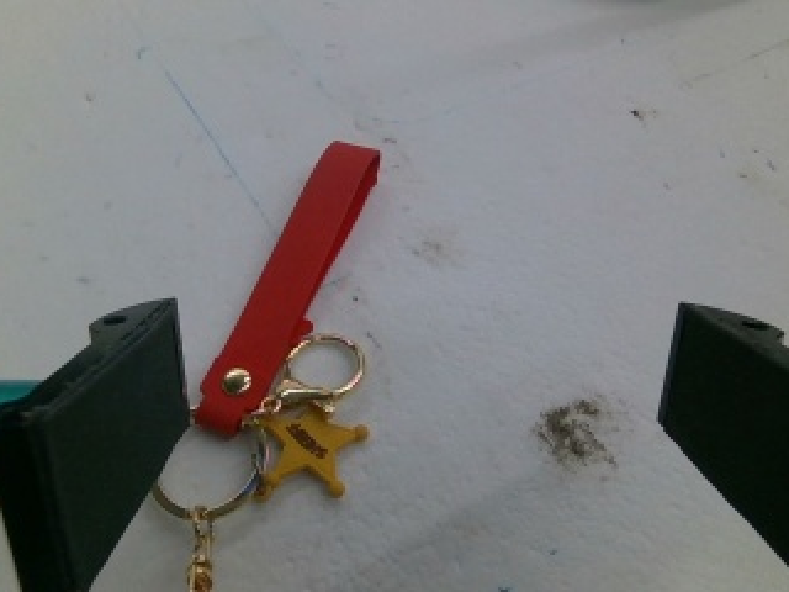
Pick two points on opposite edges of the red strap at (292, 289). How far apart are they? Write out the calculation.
True size ≈ 1.8 cm
Edge pixels: (261, 274), (312, 300)
Size in the image = sqrt((312 - 261)^2 + (300 - 274)^2) = 57 px
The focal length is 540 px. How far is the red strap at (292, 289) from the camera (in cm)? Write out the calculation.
Distance = focal length * true size / size in the image = 540 * 1.8 / 57 = 17.1 cm
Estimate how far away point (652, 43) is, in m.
0.274
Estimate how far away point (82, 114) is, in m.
0.211
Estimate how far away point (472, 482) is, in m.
0.147
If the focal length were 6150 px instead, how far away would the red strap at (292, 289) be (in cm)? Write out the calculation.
Distance = focal length * true size / size in the image = 6150 * 1.8 / 57 = 194.2 cm
